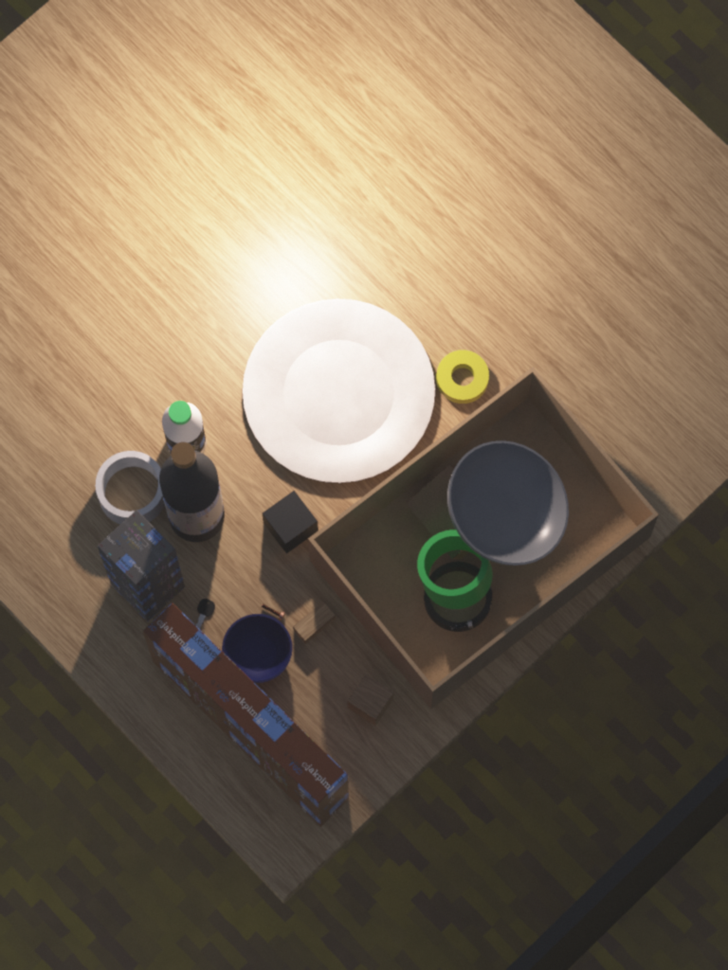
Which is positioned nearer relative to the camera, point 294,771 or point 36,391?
point 294,771

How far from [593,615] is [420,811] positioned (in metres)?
0.422

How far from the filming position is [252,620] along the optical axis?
12.895 feet

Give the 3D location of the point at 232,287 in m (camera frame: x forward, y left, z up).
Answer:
(4.083, 0.181, 0.273)

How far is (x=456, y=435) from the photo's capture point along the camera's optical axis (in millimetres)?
3927

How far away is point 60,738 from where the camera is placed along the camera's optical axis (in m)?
4.681

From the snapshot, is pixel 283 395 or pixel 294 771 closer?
pixel 294 771

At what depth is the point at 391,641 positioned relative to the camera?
12.577 feet

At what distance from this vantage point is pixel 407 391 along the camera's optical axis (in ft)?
13.228

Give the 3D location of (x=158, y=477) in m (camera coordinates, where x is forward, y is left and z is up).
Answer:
(3.960, 0.275, 0.010)

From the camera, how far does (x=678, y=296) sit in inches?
160.54

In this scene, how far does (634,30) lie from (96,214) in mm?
1282

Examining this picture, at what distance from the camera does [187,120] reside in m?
4.149

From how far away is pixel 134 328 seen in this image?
4.067m

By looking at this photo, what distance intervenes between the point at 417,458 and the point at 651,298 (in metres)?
0.436

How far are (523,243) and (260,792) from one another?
848 millimetres

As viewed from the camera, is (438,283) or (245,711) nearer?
(245,711)
